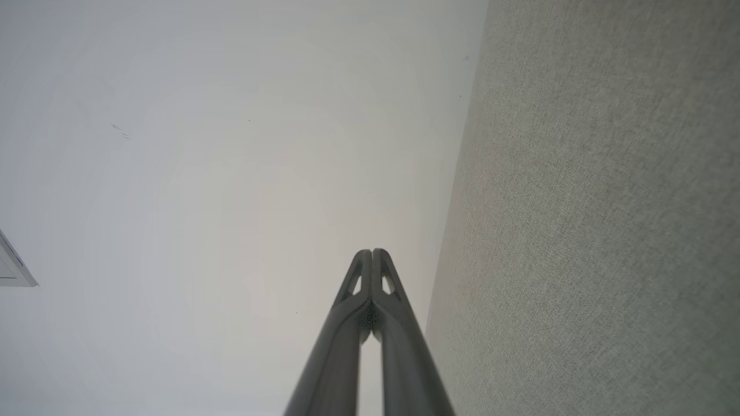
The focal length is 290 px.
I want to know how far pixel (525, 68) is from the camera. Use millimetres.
Pixel (525, 68) appears at a camera distance of 213 mm.
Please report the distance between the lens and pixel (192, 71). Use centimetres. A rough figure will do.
In this image, the depth of pixel (192, 71) is roughly 45 cm.
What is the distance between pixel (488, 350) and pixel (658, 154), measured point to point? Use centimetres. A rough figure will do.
Between pixel (488, 350) and pixel (658, 154), the distance is 22 cm.
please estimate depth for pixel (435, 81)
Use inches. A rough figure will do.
The camera sees pixel (435, 81) at a depth of 21 in.
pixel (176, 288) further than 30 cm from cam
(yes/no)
Yes
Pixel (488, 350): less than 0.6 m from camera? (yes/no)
Yes
